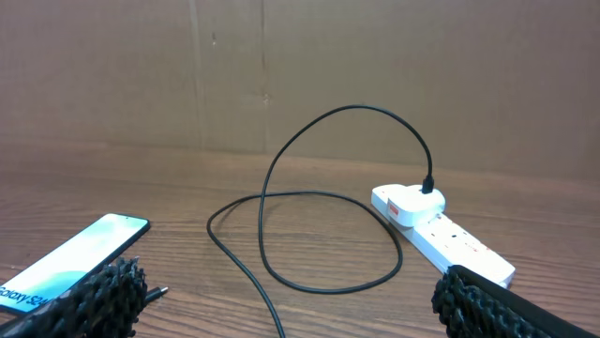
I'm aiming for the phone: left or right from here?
left
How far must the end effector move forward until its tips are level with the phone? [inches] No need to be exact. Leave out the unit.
9
